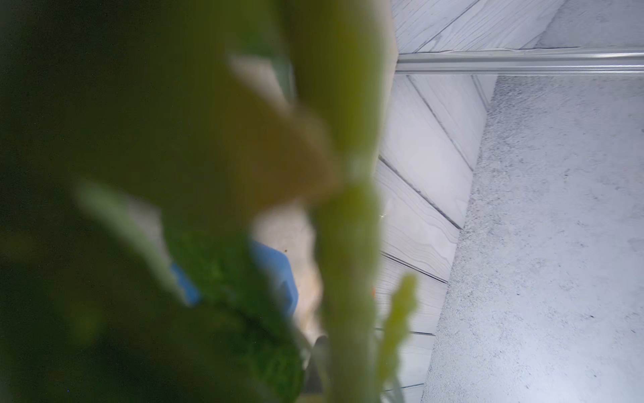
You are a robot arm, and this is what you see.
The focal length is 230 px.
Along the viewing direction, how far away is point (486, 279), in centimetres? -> approximately 57.4 centimeters
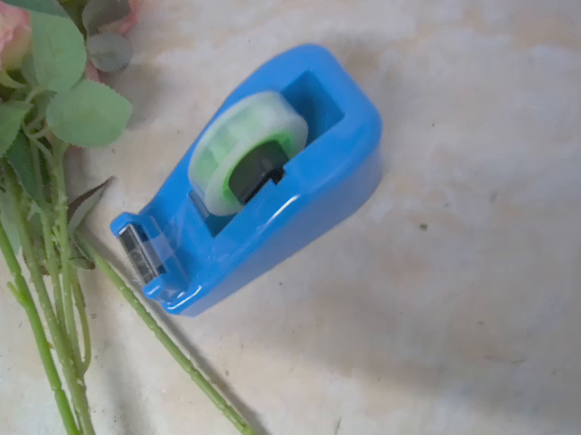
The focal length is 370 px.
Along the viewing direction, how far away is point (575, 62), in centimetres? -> approximately 17.2 centimeters
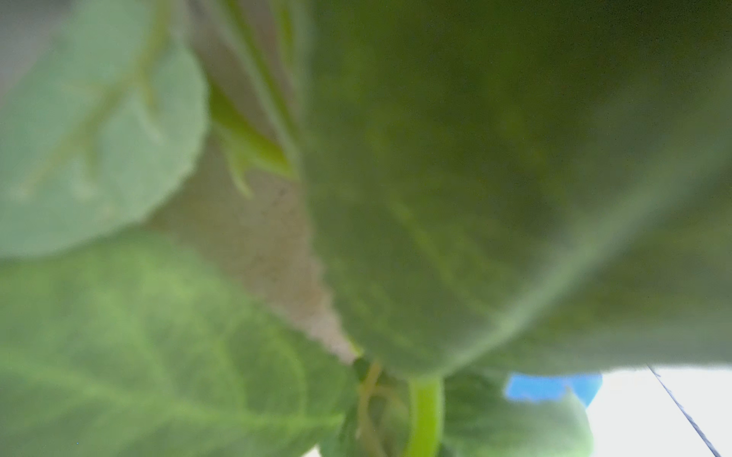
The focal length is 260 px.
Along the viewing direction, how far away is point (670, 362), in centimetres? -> approximately 5.9 centimeters
